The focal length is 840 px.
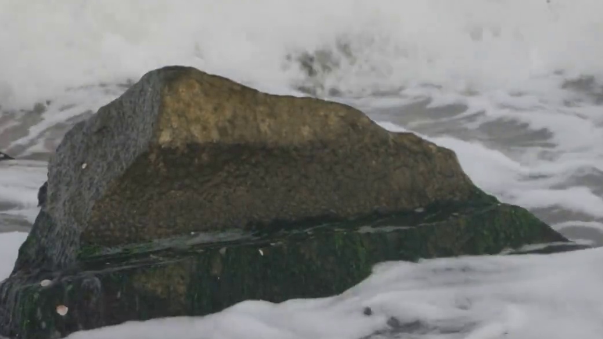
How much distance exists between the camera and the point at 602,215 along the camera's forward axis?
4.09m

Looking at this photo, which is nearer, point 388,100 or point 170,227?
point 170,227

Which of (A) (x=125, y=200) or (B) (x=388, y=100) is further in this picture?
(B) (x=388, y=100)

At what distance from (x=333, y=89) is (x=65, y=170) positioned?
5.57 metres

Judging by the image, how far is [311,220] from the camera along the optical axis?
3.16 m

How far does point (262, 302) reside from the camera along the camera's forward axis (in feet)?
9.35

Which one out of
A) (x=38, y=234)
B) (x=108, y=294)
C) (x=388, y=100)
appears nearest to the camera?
(x=108, y=294)

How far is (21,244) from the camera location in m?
3.53

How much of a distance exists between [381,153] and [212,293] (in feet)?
3.03

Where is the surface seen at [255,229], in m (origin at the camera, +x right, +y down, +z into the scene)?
(-0.17, 0.22, 3.10)

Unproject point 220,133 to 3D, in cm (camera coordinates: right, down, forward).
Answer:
(-29, -13, 302)

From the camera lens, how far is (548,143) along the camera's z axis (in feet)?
19.9

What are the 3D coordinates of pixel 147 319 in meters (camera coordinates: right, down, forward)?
(-0.50, 0.49, 2.71)

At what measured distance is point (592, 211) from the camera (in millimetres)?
4211

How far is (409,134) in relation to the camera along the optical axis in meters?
3.36

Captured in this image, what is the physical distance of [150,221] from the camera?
9.82 feet

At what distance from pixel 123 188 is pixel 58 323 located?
544 mm

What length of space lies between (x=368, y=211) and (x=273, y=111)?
21.6 inches

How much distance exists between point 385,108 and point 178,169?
495 cm

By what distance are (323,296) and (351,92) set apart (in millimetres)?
5809

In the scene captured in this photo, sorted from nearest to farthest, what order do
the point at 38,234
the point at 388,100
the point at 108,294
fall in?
the point at 108,294, the point at 38,234, the point at 388,100

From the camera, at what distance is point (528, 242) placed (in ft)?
11.1
